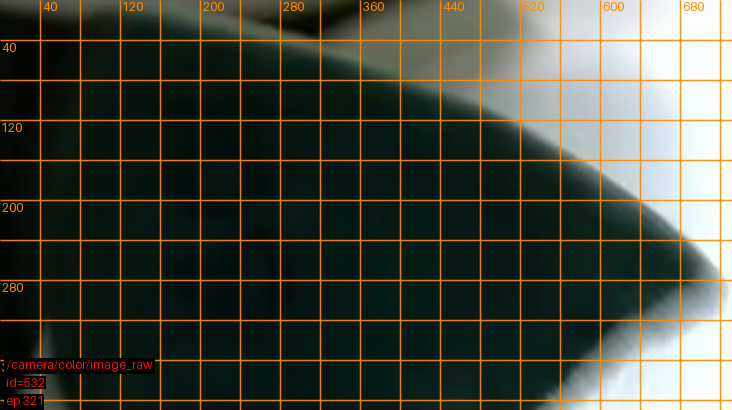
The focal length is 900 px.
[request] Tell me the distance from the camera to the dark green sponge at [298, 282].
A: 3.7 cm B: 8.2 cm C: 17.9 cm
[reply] B
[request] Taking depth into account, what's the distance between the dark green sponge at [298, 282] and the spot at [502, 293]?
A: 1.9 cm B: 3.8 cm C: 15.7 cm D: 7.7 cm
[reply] A
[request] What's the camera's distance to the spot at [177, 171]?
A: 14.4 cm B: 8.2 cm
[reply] B
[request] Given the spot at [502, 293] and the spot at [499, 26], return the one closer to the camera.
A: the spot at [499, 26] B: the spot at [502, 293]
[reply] B
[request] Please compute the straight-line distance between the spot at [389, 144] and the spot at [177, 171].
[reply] 2.0 cm
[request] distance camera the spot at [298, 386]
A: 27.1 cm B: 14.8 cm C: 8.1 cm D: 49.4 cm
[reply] C
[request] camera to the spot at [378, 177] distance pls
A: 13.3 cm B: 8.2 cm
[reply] B
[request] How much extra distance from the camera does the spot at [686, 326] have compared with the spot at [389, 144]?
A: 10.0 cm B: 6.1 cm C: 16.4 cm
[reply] B
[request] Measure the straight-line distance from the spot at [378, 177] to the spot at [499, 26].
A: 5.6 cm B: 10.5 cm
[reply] A
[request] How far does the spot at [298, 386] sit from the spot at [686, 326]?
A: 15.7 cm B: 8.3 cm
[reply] B
